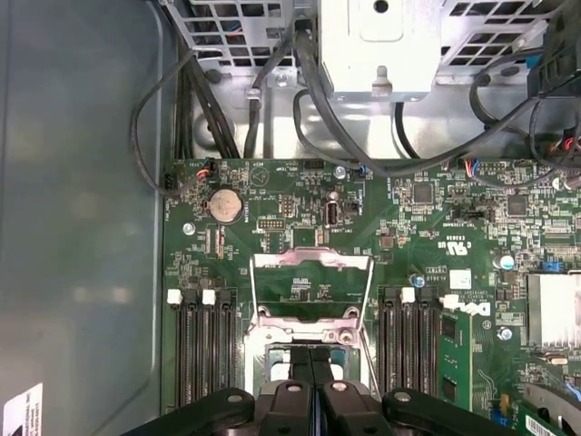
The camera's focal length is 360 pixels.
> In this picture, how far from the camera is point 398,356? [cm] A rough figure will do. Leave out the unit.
22
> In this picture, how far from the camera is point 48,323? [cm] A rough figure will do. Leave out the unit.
13
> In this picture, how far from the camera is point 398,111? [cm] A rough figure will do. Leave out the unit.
23
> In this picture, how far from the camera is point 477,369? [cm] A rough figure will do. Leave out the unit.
22
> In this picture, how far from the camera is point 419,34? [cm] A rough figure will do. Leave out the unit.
14
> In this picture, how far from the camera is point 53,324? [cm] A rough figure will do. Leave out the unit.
13
